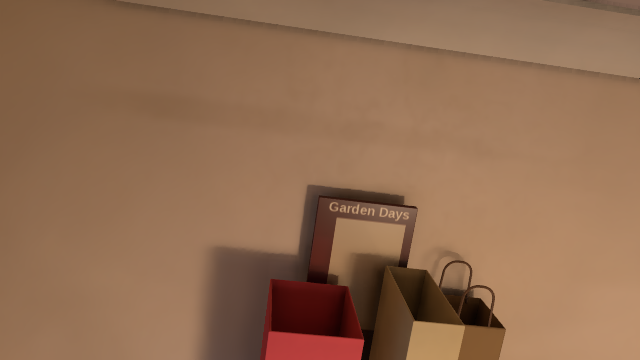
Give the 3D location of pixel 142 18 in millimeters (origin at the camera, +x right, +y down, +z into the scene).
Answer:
(-251, -228, 756)

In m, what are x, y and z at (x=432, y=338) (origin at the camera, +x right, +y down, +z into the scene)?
(0.136, 0.192, 0.647)

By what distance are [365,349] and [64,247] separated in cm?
49.6

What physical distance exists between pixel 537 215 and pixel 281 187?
0.420 metres

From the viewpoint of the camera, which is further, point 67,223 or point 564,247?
point 564,247

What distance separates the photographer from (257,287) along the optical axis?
86.6cm

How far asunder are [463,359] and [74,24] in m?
0.735

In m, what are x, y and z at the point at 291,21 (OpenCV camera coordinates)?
(-0.041, -0.226, 0.763)

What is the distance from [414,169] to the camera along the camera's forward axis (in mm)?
839

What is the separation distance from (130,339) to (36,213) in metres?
0.249

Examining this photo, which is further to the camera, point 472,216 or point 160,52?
point 472,216

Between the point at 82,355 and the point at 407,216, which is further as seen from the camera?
the point at 82,355

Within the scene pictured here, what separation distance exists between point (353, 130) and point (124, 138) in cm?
34.2

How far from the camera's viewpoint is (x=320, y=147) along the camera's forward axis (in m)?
0.820

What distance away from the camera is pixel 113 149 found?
31.35 inches

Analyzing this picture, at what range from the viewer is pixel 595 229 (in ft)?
2.914

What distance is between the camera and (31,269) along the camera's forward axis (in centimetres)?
83.0

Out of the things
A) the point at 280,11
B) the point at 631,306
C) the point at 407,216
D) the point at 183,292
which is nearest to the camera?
the point at 280,11

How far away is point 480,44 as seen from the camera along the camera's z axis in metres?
0.789

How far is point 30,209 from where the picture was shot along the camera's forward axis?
808 mm

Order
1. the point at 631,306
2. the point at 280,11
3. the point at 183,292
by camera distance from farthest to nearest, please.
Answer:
1. the point at 631,306
2. the point at 183,292
3. the point at 280,11

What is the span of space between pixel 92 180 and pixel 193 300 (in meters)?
0.245

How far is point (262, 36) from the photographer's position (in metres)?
0.774
